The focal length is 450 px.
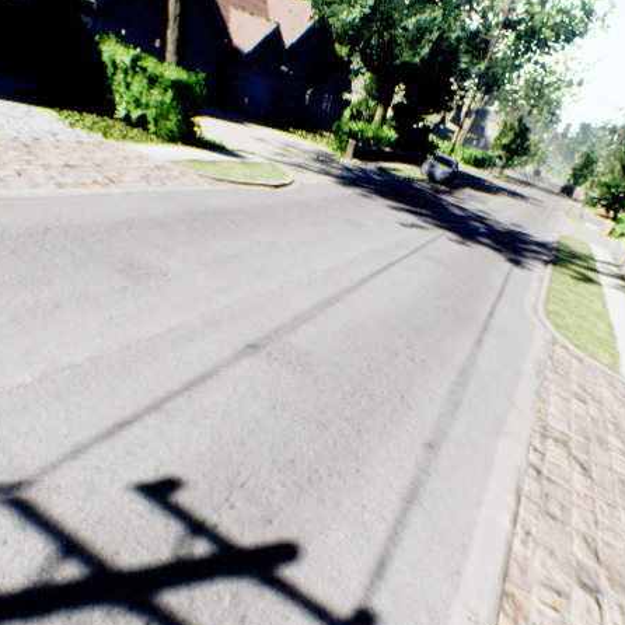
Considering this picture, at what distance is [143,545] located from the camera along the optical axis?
331cm

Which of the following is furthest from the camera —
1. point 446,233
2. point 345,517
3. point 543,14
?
point 543,14

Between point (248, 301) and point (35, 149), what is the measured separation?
7.30m

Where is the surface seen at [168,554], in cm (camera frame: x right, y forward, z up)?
(-106, 329, -181)

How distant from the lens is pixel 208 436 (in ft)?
14.6

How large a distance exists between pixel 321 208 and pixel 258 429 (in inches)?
424

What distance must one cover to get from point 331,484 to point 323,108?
43294 millimetres

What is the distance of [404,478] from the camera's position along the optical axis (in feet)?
15.1

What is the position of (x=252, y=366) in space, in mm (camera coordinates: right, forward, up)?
(-741, 5760, -710)

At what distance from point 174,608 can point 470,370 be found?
5.71m

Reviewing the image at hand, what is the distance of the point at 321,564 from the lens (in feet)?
11.4

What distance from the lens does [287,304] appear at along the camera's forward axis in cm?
764

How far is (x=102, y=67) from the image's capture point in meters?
16.3

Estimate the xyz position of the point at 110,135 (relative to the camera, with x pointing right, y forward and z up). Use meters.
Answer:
(-5.87, 14.29, 5.11)

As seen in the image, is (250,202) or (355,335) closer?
(355,335)

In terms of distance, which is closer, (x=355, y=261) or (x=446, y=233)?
(x=355, y=261)

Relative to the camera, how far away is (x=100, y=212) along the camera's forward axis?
889 cm

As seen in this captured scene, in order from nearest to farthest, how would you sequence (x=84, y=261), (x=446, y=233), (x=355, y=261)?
(x=84, y=261) → (x=355, y=261) → (x=446, y=233)

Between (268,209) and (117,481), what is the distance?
962cm

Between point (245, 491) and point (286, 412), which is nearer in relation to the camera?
point (245, 491)

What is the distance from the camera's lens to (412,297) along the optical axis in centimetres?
960

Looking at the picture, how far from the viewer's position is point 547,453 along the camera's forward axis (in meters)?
5.67

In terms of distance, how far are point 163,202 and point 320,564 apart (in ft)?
29.0
